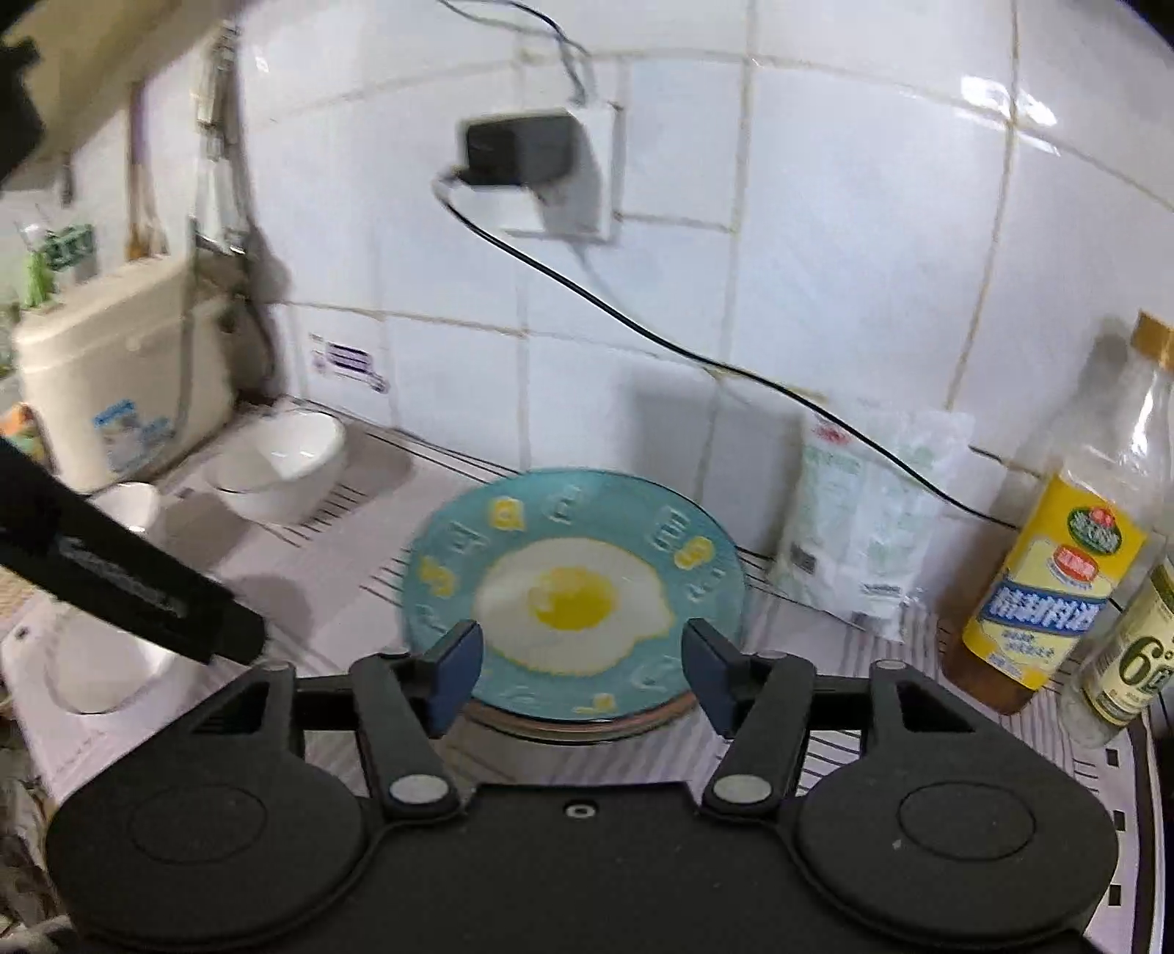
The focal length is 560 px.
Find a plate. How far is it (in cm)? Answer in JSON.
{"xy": [580, 574], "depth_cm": 34.2}
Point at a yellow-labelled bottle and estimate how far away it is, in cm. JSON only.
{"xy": [996, 641], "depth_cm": 25.0}
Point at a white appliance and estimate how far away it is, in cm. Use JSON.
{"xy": [124, 405], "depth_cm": 39.3}
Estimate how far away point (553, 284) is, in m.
0.356
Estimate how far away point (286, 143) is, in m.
0.382
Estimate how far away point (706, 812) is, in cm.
5.4
